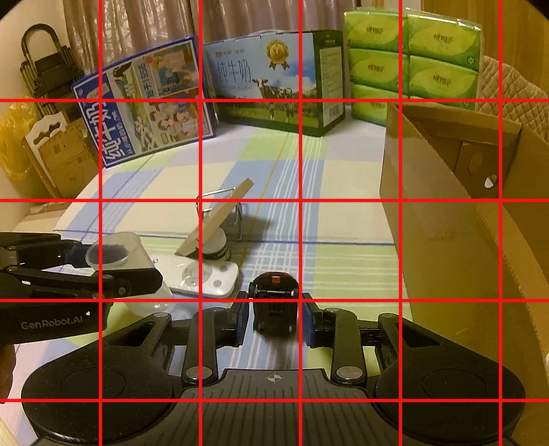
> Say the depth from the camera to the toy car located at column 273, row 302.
Maybe 0.141m.
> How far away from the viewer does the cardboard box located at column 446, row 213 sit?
Somewhere near 0.127m.
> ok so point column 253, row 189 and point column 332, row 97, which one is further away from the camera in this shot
Point column 332, row 97 is further away.
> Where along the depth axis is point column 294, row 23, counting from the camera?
Point column 294, row 23 sits about 0.956m away.
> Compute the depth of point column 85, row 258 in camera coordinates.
Looks like 0.152m.
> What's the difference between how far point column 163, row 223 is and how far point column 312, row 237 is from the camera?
It's 0.052m farther away.
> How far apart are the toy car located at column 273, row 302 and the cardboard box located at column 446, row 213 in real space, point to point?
They're about 0.115m apart.
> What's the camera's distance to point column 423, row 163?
Close to 0.154m.
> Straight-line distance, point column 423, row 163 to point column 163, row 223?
It's about 0.310m.
